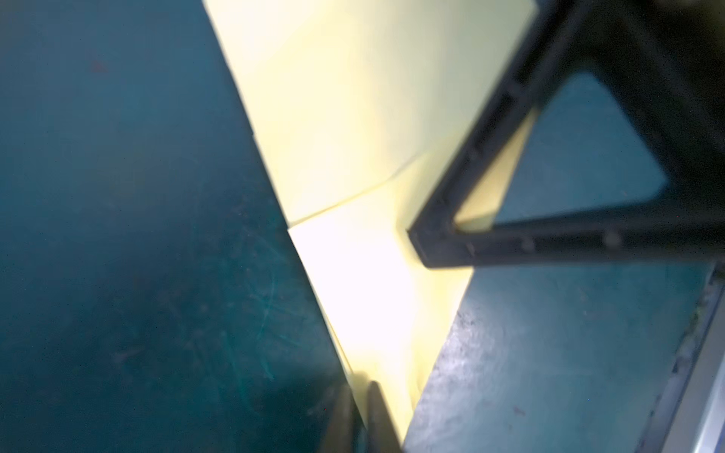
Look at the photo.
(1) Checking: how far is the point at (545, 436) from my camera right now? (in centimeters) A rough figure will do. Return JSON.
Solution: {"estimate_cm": 11}
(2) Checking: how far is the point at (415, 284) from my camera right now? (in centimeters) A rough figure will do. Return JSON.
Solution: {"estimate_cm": 11}
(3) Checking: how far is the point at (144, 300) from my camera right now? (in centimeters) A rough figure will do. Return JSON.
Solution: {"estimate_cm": 10}
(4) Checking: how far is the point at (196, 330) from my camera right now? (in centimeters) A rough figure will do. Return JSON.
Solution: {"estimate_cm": 10}
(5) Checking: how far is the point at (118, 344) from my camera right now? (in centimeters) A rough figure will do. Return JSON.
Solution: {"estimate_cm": 9}
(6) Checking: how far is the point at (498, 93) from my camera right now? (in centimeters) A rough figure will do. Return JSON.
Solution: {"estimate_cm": 6}
